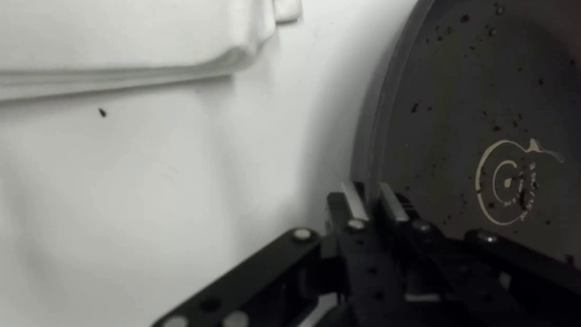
The distance from the camera to the spot at 379,47 is 21.2 centimetres.
When the frying pan at 428,149 and the spot at 134,274 are compared by distance to the camera, the closer is the spot at 134,274.
Of the spot at 318,189 and the spot at 146,223, the lower depth value goes to the spot at 146,223.
Of the spot at 223,176 and the spot at 520,101, nearest the camera position is the spot at 223,176.
Measured from the camera, the spot at 246,108 is 18.3 centimetres away.
The straight-line distance between the spot at 520,101 and the frying pan at 428,149 is 7.3 centimetres.
